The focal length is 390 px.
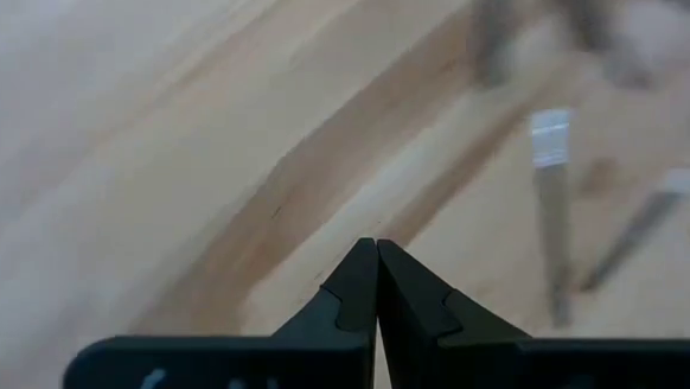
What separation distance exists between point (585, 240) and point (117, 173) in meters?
0.288

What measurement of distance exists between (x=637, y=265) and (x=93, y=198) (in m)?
0.342

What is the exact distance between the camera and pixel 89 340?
0.186 m

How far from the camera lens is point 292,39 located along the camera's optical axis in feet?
0.732

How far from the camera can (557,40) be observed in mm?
267

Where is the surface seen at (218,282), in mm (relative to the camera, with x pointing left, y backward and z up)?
(66, -202, -46)

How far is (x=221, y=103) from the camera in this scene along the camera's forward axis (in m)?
0.211

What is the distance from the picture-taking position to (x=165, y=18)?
8.17 inches

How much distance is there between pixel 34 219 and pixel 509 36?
0.297 m

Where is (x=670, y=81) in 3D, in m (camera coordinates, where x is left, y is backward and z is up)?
(-0.247, -0.288, 0.086)

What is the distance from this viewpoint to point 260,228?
8.25 inches

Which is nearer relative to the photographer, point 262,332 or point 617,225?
point 262,332

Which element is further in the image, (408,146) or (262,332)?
(408,146)

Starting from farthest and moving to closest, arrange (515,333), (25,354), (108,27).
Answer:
(108,27) > (25,354) > (515,333)

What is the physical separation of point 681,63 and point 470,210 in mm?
219

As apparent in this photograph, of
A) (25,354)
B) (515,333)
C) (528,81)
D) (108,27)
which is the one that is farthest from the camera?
(528,81)

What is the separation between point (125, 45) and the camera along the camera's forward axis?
0.662 feet

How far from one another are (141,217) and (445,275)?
17.3cm

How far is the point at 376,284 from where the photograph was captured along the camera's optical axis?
7.8cm

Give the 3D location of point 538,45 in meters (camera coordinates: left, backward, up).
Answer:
(-0.134, -0.263, 0.103)

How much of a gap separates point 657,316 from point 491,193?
15.2 centimetres

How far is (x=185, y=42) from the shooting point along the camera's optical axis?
209mm

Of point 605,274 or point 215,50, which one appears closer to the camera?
point 215,50
